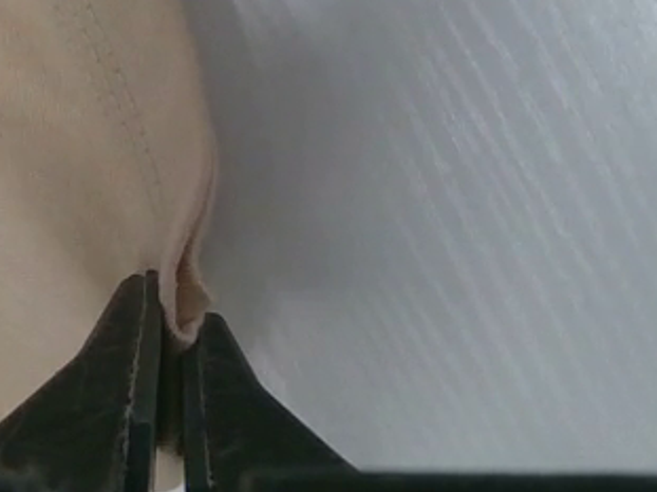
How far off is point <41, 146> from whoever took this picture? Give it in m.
0.149 meters
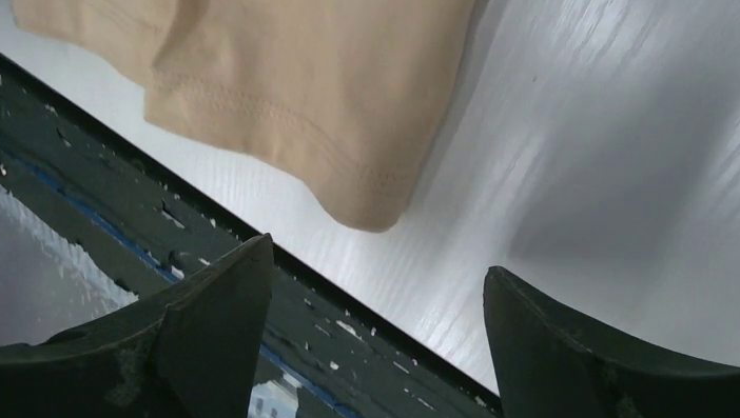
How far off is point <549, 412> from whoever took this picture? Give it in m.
0.088 meters
